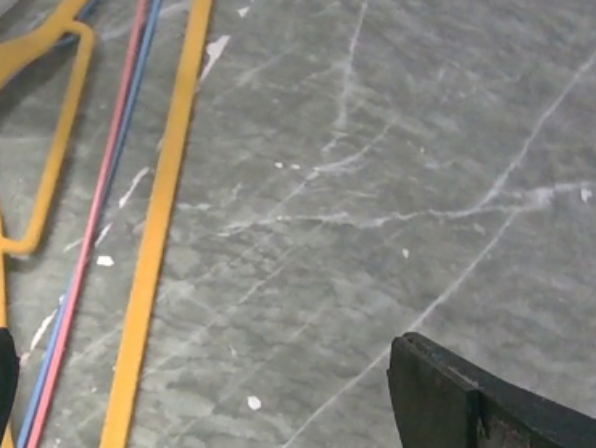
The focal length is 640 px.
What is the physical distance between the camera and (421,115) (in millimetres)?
437

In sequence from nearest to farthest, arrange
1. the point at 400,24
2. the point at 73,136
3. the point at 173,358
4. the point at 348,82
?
the point at 173,358 < the point at 73,136 < the point at 348,82 < the point at 400,24

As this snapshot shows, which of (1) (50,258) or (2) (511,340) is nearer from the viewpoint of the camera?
(1) (50,258)

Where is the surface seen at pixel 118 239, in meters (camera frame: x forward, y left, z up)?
(0.348, 0.101, -0.008)

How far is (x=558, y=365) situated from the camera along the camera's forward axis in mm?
387

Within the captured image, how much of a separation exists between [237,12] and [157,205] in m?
0.157

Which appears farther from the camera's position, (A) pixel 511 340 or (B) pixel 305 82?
(B) pixel 305 82

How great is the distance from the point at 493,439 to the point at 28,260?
0.291 m

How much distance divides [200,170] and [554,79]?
270 mm

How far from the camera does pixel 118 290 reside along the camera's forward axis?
1.104 ft

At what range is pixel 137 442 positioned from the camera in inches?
12.11

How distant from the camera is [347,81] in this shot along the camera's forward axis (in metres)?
0.433

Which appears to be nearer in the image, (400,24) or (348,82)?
(348,82)

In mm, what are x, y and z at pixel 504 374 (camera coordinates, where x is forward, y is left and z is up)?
(376, -119, -87)

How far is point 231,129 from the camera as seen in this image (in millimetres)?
396

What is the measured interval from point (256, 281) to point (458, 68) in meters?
0.219

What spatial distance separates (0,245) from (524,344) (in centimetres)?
30.4

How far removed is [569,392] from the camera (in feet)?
1.254

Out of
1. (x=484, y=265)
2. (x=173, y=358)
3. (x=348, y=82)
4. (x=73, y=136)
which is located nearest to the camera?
(x=173, y=358)

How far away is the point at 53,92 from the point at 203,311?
163 millimetres

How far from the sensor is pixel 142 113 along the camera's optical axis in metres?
0.384

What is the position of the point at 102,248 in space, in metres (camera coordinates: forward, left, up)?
(0.343, 0.109, -0.014)

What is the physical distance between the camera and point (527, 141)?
45.1 centimetres
